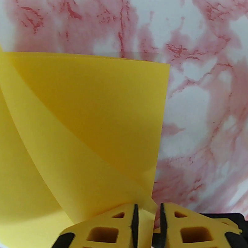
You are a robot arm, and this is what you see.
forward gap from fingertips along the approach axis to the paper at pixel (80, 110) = 0.016 m
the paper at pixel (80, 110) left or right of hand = Left
